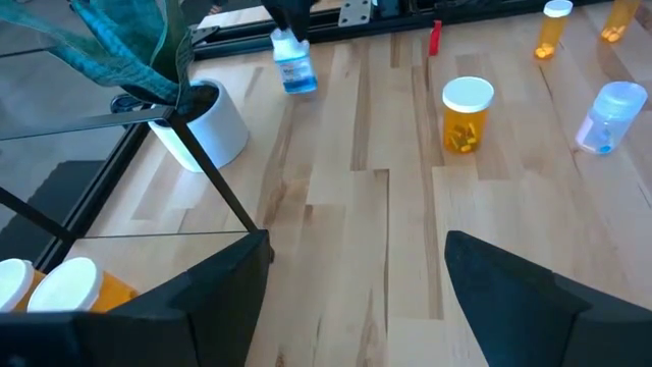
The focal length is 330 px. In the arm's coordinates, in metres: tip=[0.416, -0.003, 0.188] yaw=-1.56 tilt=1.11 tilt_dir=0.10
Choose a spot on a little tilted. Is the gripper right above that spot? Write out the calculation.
Little tilted: pixel (300, 75)
Spot straight below the gripper: below the picture
Error right in the picture ≈ -0.072 m
Error up in the picture ≈ 0.350 m
Picture right, in the arm's axes = (cos(yaw), sin(yaw)) = (cos(-1.56), sin(-1.56)) = (0.011, -1.000)
Picture up, in the arm's axes = (-sin(yaw), cos(yaw)) = (1.000, 0.011)
Move = error right × picture right + error up × picture up = -0.072 × (0.011, -1.000) + 0.350 × (1.000, 0.011) = (0.349, 0.076) m
Target = tip + move = (0.416, -0.003) + (0.349, 0.076) = (0.765, 0.073) m
Distance to move = √(0.349² + 0.076²) = 0.357 m
Lined up (within 0.02 m)? 0.357 ≥ 0.02, so no
